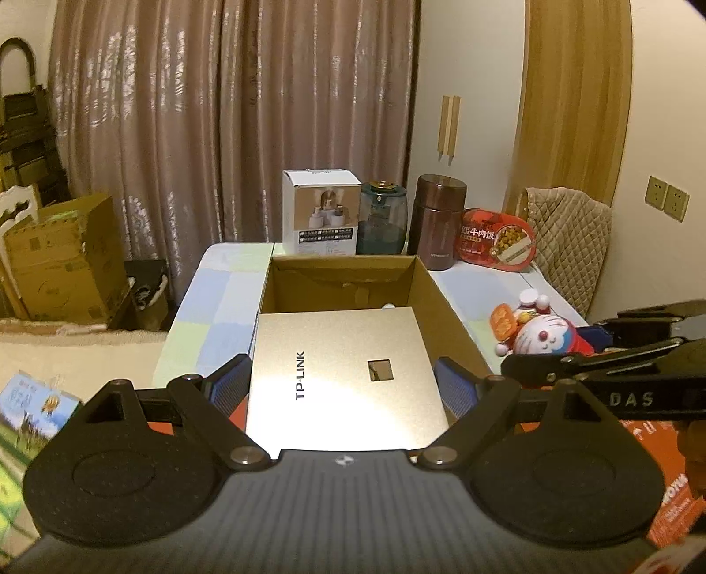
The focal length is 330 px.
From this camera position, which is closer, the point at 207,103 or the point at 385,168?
the point at 207,103

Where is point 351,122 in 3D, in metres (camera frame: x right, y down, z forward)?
(0.027, -0.678, 1.321)

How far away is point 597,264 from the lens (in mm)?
871

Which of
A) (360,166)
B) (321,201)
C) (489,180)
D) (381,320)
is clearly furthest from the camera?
(360,166)

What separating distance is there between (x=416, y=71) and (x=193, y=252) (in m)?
1.371

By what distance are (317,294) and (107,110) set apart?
143.7 cm

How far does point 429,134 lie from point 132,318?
1.452m

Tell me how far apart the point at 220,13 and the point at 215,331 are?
4.175ft

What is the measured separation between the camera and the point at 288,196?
62.6 cm

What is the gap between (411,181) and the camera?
146.2 centimetres

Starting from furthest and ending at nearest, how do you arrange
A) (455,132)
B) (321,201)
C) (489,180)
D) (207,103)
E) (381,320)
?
(207,103) > (455,132) > (489,180) > (321,201) > (381,320)

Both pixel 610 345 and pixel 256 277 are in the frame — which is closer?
pixel 610 345

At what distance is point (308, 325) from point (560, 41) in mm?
991

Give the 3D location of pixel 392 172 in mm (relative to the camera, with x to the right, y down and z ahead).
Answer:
(220, -502, 1486)

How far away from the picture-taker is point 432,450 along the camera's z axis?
6.1 cm

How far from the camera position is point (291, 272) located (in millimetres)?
467

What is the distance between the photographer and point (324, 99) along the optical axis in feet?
4.092

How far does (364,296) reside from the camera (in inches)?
19.68

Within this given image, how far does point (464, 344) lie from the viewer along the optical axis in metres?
0.335

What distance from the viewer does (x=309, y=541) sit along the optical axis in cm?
3.9

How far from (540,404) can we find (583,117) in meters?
1.017

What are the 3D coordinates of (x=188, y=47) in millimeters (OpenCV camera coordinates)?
(-650, -959, 998)

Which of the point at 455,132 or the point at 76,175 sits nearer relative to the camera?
the point at 455,132
